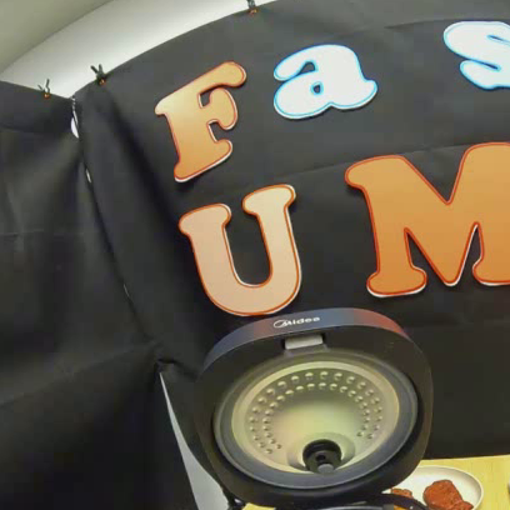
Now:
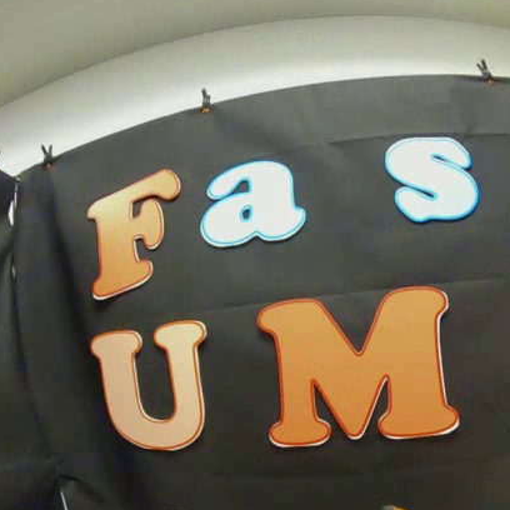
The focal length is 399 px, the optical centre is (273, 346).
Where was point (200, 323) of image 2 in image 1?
[288, 185]
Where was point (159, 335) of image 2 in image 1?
[248, 203]
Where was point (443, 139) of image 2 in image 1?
[495, 23]
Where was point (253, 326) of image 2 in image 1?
[341, 183]
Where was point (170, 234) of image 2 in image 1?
[244, 114]
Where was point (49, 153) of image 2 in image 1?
[100, 71]
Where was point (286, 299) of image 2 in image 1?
[371, 157]
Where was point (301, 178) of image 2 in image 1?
[365, 55]
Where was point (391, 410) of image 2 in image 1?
[484, 257]
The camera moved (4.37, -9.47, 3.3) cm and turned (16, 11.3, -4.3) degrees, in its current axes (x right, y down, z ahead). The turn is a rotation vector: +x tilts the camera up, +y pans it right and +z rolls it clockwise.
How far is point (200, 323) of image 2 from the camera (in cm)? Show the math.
Same point in image 1: (288, 185)
Lens distortion: too large to triangulate
Depth ~ 83.7 cm
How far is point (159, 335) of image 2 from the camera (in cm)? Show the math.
Same point in image 1: (248, 203)
Lens distortion: too large to triangulate
Depth ~ 86.3 cm
